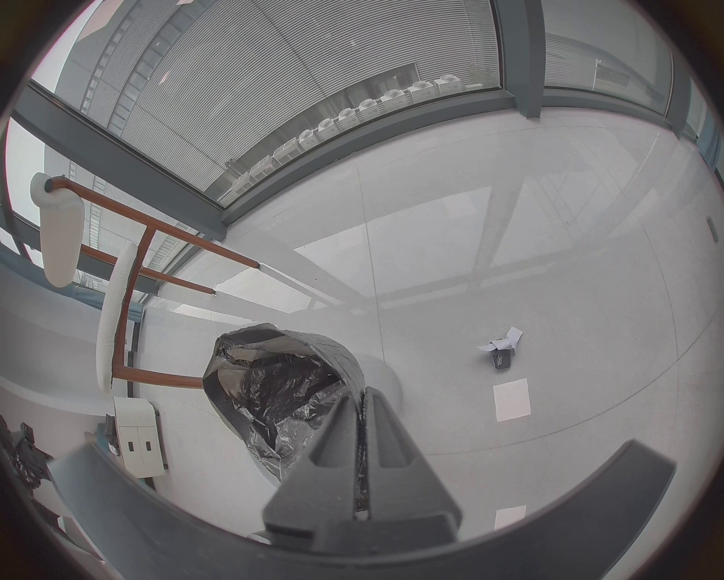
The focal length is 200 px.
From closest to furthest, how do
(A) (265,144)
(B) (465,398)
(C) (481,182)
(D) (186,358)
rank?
(B) (465,398), (C) (481,182), (A) (265,144), (D) (186,358)

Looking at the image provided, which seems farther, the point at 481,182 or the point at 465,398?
the point at 481,182

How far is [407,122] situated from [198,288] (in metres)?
0.975

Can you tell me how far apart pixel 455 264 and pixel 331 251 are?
305 millimetres

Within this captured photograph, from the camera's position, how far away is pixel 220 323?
0.648m

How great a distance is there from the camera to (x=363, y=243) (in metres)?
0.476

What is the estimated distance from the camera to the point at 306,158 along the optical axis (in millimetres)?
633

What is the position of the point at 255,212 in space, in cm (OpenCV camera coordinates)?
(-44.6, -33.4, 73.3)

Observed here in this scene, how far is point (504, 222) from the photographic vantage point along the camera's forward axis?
0.360 m

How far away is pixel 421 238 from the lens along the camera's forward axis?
16.66 inches

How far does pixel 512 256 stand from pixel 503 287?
0.234ft

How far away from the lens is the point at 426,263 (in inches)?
16.02

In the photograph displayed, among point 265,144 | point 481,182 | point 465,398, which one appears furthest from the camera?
point 265,144

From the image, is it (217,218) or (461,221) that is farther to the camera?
(217,218)

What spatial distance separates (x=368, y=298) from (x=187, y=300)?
3.328ft

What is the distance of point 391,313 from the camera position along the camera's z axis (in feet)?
1.348

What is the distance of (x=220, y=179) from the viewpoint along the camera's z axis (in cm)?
64.0

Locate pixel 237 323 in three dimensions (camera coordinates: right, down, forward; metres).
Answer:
(-0.424, 0.108, 0.605)

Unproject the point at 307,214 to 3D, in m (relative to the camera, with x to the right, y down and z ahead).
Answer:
(-0.169, -0.245, 0.587)

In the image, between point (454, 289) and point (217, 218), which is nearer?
point (454, 289)

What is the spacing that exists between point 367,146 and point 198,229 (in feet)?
2.561

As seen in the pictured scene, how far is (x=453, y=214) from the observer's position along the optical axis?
40.7cm

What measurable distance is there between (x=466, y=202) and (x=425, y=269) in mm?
197
